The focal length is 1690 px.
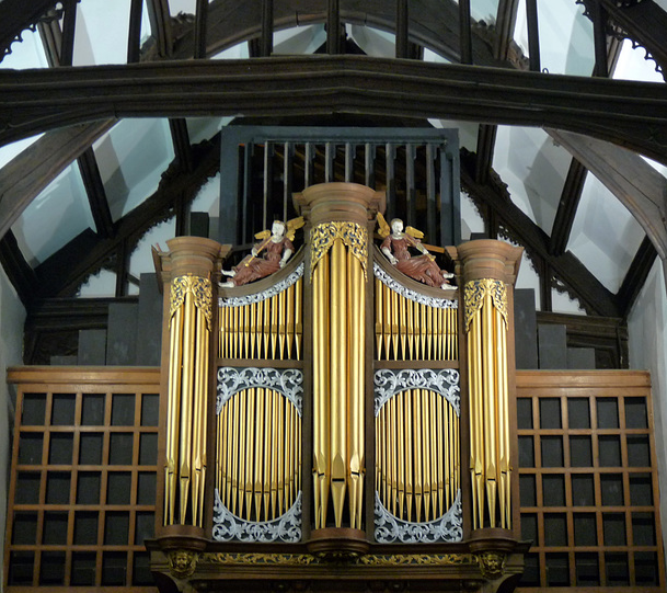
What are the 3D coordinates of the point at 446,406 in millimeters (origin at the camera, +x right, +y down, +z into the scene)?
(1028, 998, 15365)

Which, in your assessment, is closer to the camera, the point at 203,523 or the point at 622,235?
the point at 203,523

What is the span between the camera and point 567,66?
1695 centimetres

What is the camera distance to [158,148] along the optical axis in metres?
19.2

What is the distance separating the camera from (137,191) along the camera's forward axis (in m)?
19.3

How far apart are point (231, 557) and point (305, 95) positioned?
13.5 ft

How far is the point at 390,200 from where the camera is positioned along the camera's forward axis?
17.3m

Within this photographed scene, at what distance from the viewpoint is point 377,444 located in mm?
15122

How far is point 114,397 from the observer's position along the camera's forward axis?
647 inches

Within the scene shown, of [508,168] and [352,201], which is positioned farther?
[508,168]

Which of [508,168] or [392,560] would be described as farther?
[508,168]

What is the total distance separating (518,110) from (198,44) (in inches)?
114

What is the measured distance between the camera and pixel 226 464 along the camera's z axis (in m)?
15.1

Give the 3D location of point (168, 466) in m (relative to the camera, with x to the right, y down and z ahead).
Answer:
(-1.47, 1.51, 14.97)

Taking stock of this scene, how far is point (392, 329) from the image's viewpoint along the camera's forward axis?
51.4 feet

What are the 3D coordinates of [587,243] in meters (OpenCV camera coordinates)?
(2.80, -0.58, 18.60)

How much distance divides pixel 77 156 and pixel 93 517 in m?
3.47

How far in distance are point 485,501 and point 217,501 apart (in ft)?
7.81

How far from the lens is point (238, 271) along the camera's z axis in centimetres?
1596

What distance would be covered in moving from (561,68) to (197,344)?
4.76 metres

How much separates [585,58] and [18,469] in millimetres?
6836
